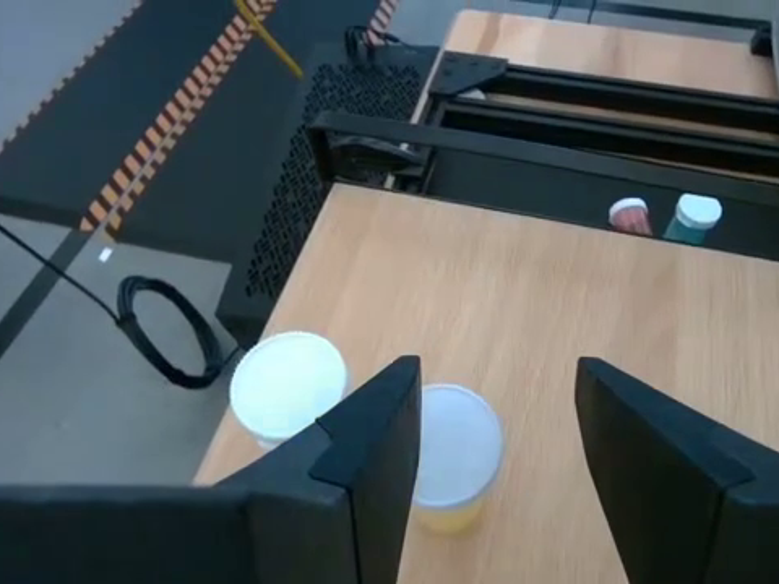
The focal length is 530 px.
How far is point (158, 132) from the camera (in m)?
1.66
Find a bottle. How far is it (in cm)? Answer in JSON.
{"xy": [698, 210], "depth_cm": 33.1}
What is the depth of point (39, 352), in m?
1.26
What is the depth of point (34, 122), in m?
1.69
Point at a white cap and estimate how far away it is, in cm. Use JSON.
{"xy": [288, 386], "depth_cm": 11.7}
